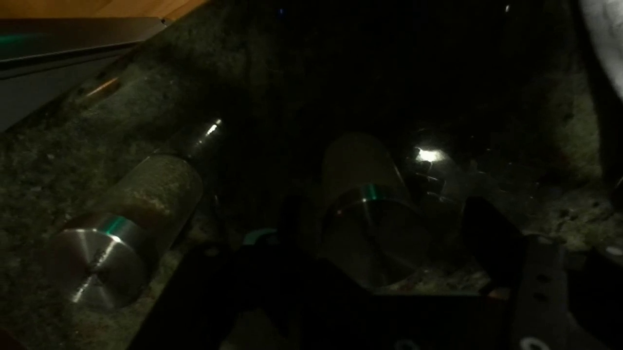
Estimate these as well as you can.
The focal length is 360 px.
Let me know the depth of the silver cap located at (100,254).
14.9 cm

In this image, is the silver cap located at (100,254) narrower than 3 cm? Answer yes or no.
no

